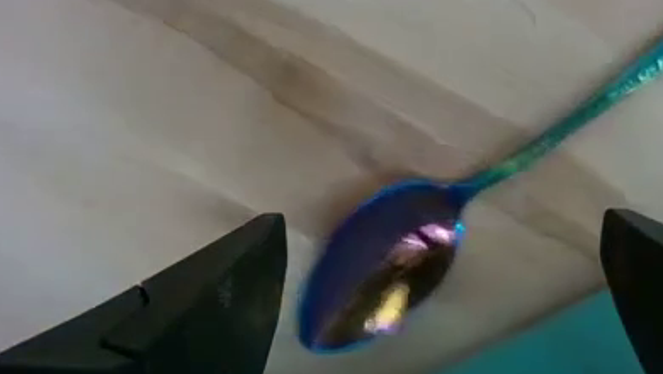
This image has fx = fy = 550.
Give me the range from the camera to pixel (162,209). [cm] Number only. 16.7
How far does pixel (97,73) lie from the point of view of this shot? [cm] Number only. 14.9
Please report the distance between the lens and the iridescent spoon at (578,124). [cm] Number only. 14.4
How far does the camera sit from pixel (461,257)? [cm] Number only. 16.9
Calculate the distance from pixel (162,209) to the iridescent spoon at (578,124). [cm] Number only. 12.0
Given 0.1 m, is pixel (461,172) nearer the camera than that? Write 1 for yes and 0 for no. 0
